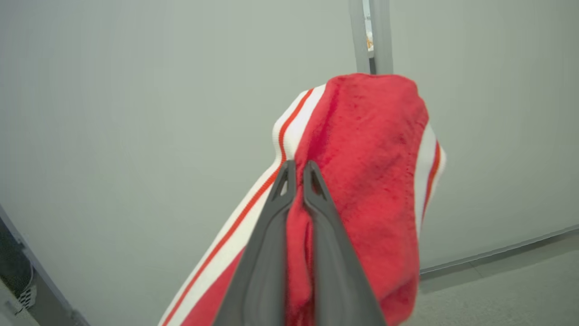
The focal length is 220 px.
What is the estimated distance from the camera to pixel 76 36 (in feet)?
1.440

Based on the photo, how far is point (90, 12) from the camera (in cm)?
42.7

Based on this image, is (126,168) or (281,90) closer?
(281,90)

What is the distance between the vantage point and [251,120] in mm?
517

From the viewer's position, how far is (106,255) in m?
0.617

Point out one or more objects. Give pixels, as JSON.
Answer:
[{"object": "red-and-white garment", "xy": [361, 150]}]

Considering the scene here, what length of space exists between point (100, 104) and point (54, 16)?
0.631 feet

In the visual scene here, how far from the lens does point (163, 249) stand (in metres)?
0.618

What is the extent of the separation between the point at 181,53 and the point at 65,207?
0.526 meters

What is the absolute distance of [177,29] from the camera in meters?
0.450

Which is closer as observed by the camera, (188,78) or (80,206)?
(188,78)

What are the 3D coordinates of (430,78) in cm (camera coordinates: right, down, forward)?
(32.0, -17.7, 50.0)

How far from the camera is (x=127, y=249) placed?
0.613 metres

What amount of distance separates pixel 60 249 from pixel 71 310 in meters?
0.233

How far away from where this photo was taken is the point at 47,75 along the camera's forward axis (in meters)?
0.459

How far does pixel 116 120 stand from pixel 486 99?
0.876m

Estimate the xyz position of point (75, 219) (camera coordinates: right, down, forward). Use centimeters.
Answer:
(-59.0, 17.6, 57.6)

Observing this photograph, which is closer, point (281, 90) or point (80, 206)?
point (281, 90)
